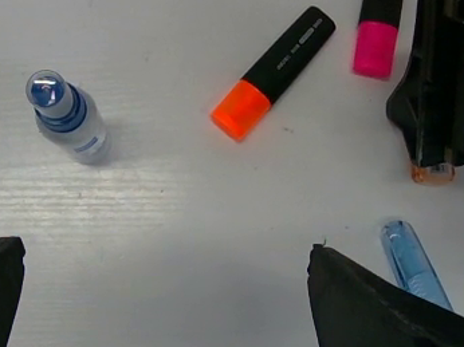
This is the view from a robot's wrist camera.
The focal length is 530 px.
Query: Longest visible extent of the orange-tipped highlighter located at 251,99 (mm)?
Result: 106 mm.
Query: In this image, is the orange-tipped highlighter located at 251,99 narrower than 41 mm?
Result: Yes.
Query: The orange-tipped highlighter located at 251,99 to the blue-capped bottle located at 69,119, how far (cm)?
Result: 13.9 cm.
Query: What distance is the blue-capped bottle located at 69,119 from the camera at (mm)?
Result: 242 mm.
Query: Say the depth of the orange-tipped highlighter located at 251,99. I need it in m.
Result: 0.339 m.
